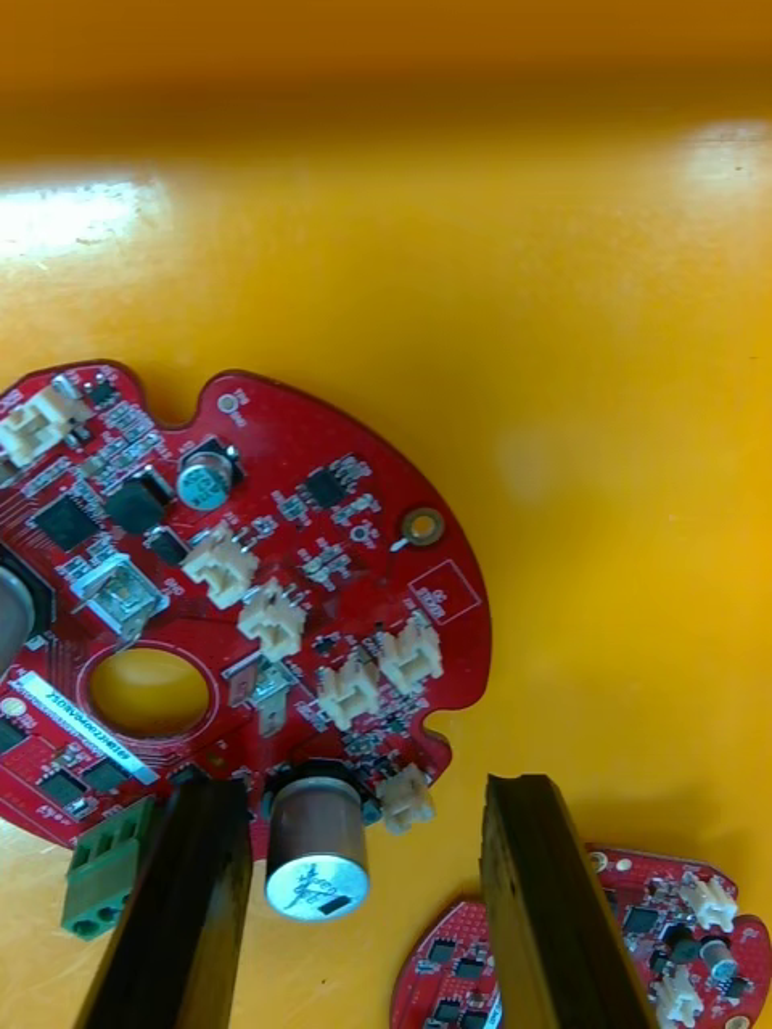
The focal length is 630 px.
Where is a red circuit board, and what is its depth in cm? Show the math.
Location: (353, 569)
Edge pixels: (57, 610), (488, 610)
Size in the image = 488 − 57 = 431 px
Physical size ≈ 6.8 cm
Depth = focal length × physical size / size in the image = 630 × 6.8 / 431 = 9.9 cm
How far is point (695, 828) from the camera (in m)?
0.15
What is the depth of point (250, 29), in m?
0.08
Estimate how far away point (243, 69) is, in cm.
8.0
